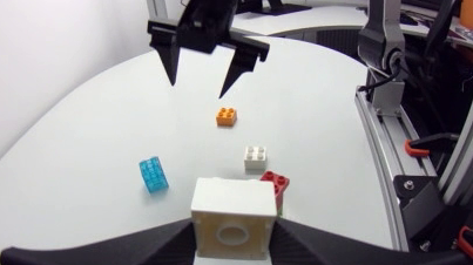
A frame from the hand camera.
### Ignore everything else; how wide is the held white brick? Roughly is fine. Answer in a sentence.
The real-world width of the held white brick is close to 30mm.

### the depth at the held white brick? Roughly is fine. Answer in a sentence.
The held white brick lies at roughly 94mm from the camera.

